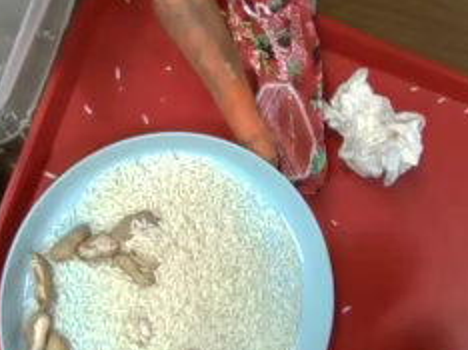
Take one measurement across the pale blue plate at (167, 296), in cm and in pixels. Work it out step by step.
True span ~ 18.5 cm
Endpoints: (1, 296), (333, 296)
Span in the image = 333 - 1 = 332 px
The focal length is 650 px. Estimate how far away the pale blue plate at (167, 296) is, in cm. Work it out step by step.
Distance from the camera = focal length * true span / span in the image = 650 * 18.5 / 332 = 36.2 cm
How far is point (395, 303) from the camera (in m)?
0.41
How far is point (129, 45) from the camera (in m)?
0.39
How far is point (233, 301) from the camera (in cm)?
37.4
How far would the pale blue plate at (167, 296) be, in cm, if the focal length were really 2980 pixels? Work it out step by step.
Distance from the camera = focal length * true span / span in the image = 2980 * 18.5 / 332 = 166.1 cm
